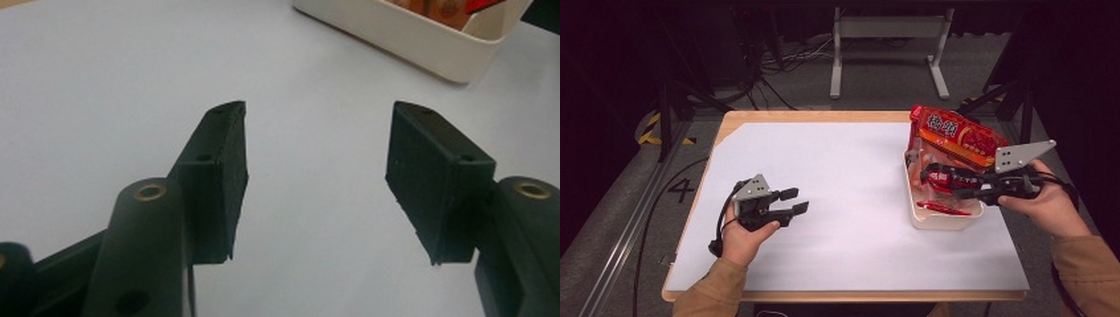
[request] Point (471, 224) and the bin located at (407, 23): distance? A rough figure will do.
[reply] 11 inches
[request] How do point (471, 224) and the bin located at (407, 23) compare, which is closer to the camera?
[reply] Point (471, 224)
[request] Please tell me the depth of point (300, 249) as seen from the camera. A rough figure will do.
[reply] 8 inches
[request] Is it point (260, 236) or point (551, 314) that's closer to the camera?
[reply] Point (551, 314)
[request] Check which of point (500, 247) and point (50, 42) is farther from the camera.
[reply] Point (50, 42)
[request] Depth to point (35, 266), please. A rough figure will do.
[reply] 3 inches
